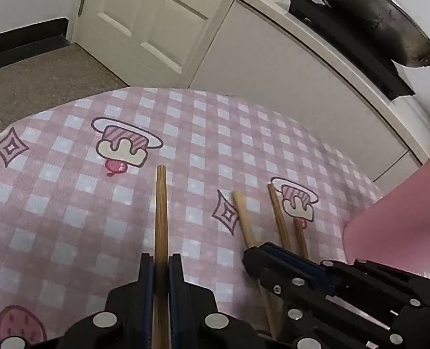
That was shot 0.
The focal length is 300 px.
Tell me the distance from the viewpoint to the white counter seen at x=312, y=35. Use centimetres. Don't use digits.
Forty-three centimetres.
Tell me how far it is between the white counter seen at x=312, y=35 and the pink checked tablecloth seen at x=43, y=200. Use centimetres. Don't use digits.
Forty-five centimetres.
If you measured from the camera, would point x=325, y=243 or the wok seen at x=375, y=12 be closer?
Point x=325, y=243.
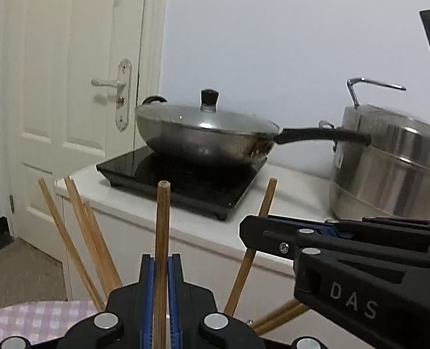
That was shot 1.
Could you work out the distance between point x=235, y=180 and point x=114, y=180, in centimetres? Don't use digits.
Twenty-three centimetres.
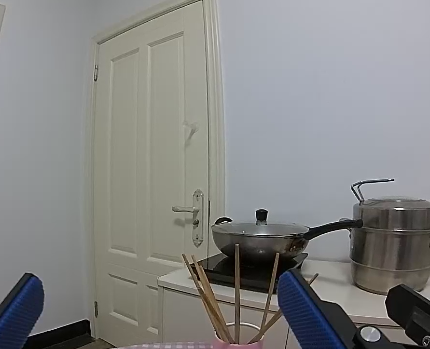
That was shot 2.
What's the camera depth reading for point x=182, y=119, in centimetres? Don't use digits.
One hundred forty-two centimetres.
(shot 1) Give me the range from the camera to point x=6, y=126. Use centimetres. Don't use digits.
One hundred twenty-six centimetres.
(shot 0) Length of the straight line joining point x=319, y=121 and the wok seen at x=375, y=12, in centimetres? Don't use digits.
Twenty-four centimetres.
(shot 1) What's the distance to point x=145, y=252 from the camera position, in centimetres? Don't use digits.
Fifty centimetres.
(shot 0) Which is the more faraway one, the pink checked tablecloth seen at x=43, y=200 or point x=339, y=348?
The pink checked tablecloth seen at x=43, y=200.
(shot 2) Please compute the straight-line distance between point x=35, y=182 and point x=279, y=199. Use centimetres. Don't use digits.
One hundred thirty-two centimetres.
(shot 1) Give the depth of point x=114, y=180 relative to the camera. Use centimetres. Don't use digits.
Fifty-four centimetres.
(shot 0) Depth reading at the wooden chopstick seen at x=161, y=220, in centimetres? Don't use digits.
Fourteen centimetres.
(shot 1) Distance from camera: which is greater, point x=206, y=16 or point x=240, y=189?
Point x=206, y=16.
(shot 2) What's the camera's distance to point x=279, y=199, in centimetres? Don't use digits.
One hundred seventeen centimetres.
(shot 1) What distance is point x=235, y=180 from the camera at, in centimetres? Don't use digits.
Fifty-nine centimetres.
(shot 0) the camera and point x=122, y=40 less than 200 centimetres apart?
Yep.
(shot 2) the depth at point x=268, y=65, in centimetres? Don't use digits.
One hundred twenty-one centimetres.
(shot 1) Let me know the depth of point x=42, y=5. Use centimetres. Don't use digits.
Ninety-nine centimetres.
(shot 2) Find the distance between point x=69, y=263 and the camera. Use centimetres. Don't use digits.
One hundred sixty-six centimetres.
